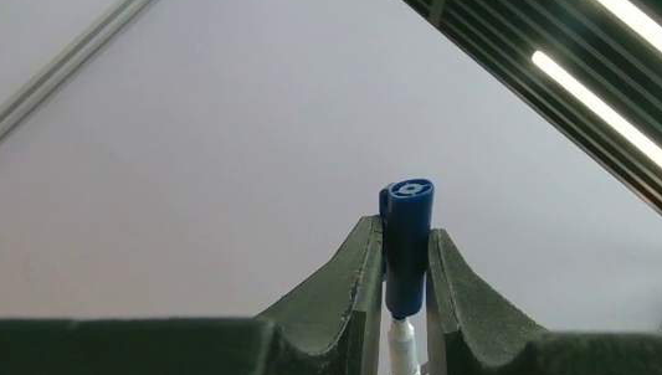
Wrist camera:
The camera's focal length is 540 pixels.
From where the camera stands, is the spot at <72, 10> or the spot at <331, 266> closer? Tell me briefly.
I'd say the spot at <331, 266>.
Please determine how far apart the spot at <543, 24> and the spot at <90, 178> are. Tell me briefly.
Approximately 195.2 cm.
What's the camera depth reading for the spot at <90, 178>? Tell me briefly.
I'd say 90.1 cm.
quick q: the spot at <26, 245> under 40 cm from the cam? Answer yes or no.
no
